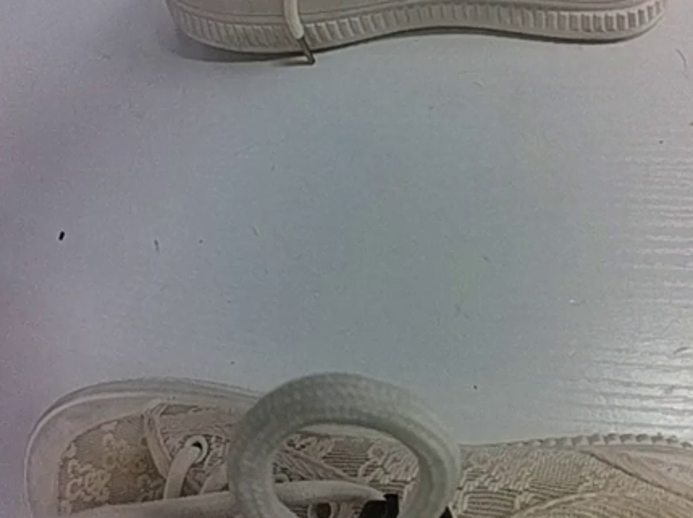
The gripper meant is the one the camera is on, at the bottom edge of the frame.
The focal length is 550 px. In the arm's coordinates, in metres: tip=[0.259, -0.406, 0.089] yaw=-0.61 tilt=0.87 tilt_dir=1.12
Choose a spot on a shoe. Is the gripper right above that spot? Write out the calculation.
Shoe: at (635, 496)
Going straight down, the gripper lands at: (462, 493)
Error right in the image ≈ 0.044 m
Error up in the image ≈ 0.000 m
Image right, in the arm's axes = (cos(yaw), sin(yaw)) = (cos(-0.61), sin(-0.61)) = (0.820, -0.573)
Image up, in the arm's axes = (-sin(yaw), cos(yaw)) = (0.573, 0.820)
Move = error right · image right + error up · image up = 0.044 · (0.820, -0.573) + 0.000 · (0.573, 0.820) = (0.036, -0.025) m
New position = tip + move = (0.259, -0.406) + (0.036, -0.025) = (0.295, -0.431) m
Distance to move = √(0.036² + (-0.025)²) = 0.044 m
Lined up (within 0.02 m)? 0.044 ≥ 0.02, so no
